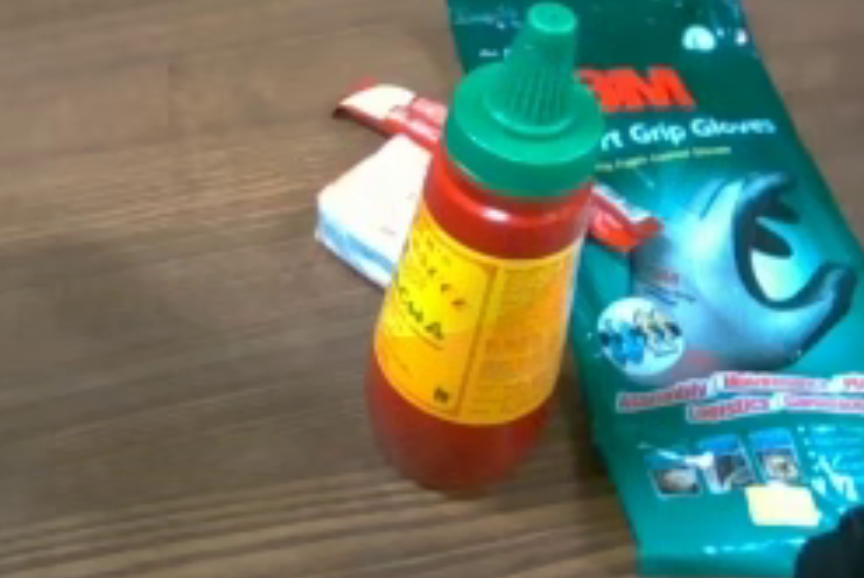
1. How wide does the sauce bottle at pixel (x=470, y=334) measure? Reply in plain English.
About 4.5 cm across.
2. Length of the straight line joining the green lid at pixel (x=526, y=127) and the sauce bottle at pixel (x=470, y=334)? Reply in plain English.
Roughly 7.0 cm.
